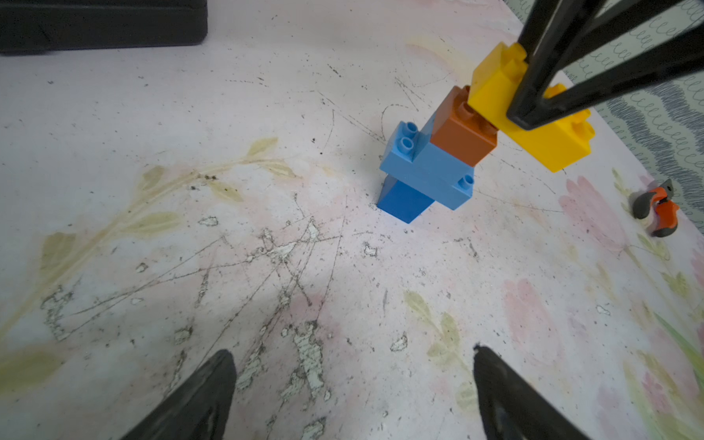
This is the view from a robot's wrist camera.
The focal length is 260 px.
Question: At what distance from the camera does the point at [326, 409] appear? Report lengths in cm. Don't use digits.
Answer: Fifteen centimetres.

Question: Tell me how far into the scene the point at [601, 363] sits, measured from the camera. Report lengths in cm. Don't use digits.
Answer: Twenty-three centimetres.

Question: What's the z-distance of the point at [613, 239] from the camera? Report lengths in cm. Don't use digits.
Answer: Thirty-two centimetres.

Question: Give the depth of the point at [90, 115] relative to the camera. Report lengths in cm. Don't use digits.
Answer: Seventeen centimetres.

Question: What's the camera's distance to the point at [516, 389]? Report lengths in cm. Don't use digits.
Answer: Seven centimetres.

